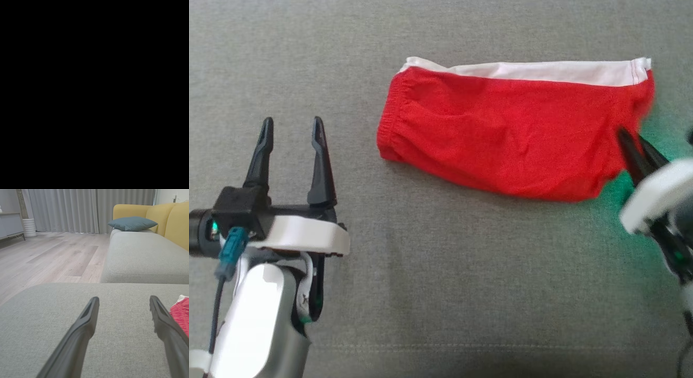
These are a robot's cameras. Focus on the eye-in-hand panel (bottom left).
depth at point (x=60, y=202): 3.42m
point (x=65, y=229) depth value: 3.71m
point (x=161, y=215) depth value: 1.43m
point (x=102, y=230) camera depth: 3.53m
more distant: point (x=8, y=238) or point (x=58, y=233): point (x=58, y=233)
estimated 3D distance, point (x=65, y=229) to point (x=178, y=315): 3.95m
